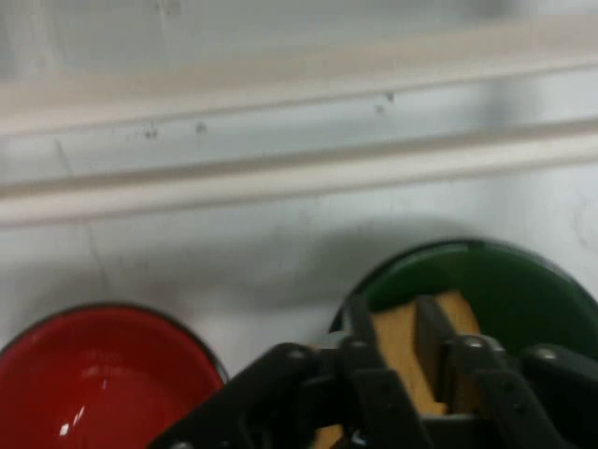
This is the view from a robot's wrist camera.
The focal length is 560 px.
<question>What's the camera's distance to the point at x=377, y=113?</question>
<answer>36.7 centimetres</answer>
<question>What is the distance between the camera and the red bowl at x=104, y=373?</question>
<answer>34.6 centimetres</answer>
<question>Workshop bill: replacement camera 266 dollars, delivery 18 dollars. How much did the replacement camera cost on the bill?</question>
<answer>266 dollars</answer>
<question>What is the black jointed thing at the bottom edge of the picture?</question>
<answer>It looks like the robot's or hand-held tool's gripper.</answer>
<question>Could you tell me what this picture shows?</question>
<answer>A black gripper reaches over a green bowl with a tan, block-like object in it, beside a red bowl on a scuffed white surface with two pale bars running across it.</answer>
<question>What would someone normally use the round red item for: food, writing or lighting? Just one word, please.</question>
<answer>Food</answer>
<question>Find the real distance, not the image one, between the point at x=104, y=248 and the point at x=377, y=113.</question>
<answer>19.7 centimetres</answer>
